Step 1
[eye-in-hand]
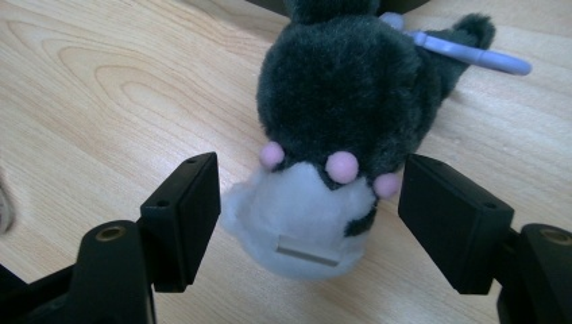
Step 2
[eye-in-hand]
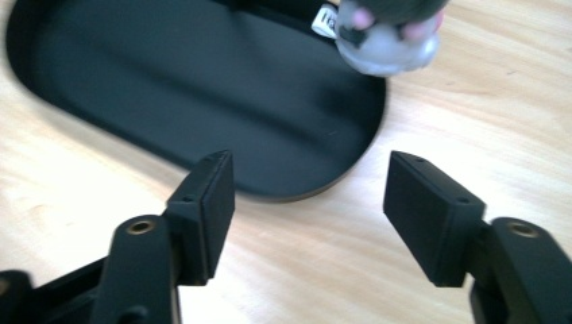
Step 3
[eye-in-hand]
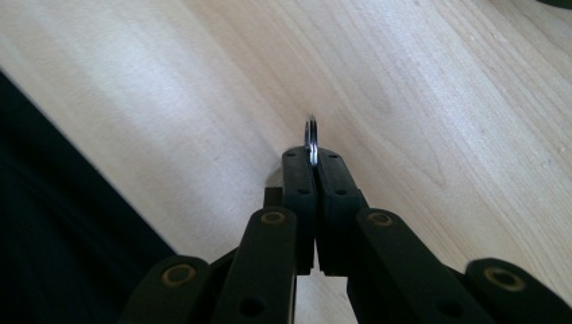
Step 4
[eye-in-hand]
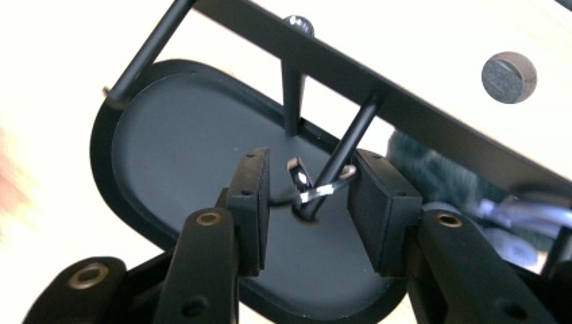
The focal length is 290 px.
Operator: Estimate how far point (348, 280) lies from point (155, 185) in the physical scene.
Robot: About 0.196 m.
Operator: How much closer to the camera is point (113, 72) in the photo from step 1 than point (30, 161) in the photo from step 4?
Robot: 0.108 m.
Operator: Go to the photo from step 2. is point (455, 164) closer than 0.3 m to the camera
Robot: Yes.
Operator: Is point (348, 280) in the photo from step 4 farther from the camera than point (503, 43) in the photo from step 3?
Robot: Yes.
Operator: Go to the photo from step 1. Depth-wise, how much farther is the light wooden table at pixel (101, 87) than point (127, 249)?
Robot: About 0.111 m.
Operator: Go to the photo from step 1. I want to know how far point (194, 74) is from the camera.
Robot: About 0.162 m.
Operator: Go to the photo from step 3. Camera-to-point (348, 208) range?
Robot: About 0.081 m.
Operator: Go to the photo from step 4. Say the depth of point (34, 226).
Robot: About 0.276 m.
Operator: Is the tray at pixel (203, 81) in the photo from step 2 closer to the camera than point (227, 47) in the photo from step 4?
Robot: Yes.
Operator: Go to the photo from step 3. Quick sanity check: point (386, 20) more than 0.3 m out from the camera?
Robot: No.
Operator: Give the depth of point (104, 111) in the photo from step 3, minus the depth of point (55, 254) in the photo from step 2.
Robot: -0.052 m.
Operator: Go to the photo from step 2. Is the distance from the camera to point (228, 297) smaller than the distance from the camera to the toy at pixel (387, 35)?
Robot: No.
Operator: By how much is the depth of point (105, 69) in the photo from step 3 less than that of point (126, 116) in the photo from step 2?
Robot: 0.080 m.
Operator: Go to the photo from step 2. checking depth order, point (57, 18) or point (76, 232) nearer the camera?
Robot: Point (76, 232).
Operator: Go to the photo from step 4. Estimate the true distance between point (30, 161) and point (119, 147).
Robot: About 0.090 m.
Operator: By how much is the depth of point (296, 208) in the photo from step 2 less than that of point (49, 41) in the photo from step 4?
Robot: 0.086 m.
